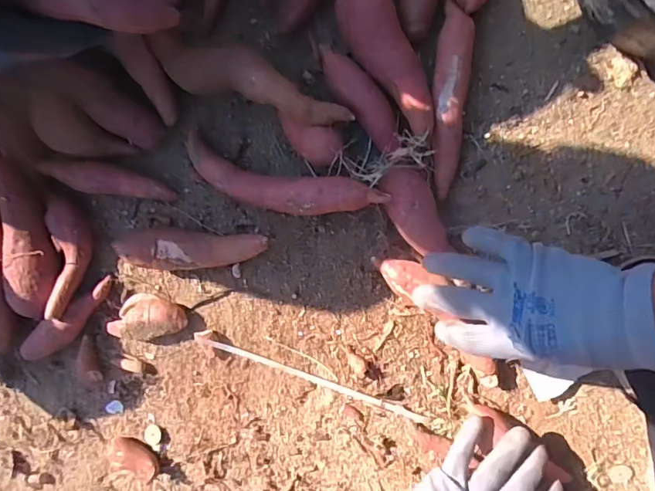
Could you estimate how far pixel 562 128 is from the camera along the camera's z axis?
37.5 centimetres

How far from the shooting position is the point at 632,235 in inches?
14.64

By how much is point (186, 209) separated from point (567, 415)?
40.8cm

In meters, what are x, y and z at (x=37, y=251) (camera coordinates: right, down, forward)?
(-0.272, 0.005, 0.444)

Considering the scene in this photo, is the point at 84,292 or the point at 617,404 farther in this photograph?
the point at 84,292

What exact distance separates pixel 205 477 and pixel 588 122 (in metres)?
0.500

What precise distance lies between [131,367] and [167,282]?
0.097 meters

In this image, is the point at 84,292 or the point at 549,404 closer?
the point at 549,404

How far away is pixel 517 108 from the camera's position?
38.1 centimetres

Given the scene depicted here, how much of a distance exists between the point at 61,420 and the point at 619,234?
57.9cm

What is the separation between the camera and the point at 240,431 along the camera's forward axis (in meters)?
0.467

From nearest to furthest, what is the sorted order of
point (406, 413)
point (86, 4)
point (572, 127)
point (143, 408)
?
point (86, 4) < point (572, 127) < point (406, 413) < point (143, 408)

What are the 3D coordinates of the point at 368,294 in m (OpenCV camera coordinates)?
(0.040, 0.047, 0.433)

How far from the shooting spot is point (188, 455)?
0.477 metres

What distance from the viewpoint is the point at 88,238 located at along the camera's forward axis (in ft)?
1.518

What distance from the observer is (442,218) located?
1.320ft

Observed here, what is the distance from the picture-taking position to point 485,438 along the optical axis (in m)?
0.380

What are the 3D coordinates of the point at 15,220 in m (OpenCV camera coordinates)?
(-0.289, -0.023, 0.440)

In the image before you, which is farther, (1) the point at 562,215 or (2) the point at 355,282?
(2) the point at 355,282

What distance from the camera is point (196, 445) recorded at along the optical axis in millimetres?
474

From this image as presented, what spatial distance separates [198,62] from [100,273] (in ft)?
0.755

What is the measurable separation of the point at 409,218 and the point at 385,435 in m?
0.216

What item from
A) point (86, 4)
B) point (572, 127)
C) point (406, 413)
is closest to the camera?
point (86, 4)
